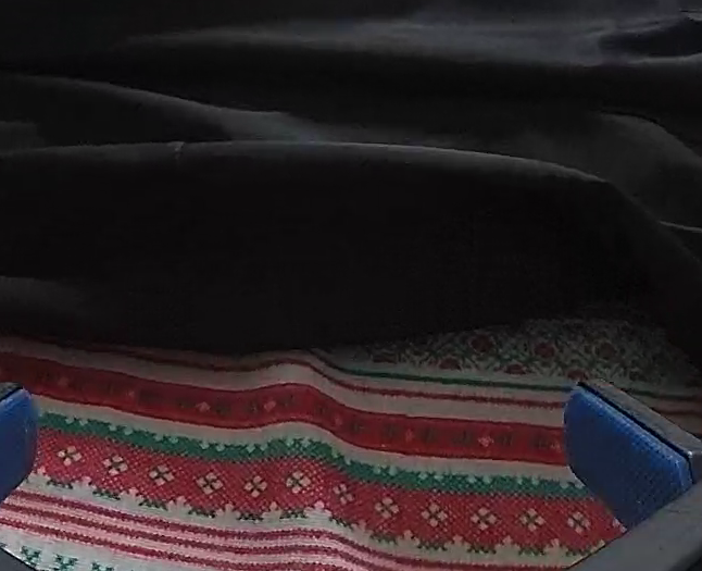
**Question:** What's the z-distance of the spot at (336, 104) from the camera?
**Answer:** 32.3 centimeters.

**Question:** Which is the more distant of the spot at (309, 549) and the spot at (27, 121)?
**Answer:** The spot at (27, 121).

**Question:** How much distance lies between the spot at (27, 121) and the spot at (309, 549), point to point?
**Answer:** 20.9 centimeters.

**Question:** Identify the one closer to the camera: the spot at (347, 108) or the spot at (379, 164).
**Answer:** The spot at (379, 164).

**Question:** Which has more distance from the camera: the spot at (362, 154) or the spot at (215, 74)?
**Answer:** The spot at (215, 74).

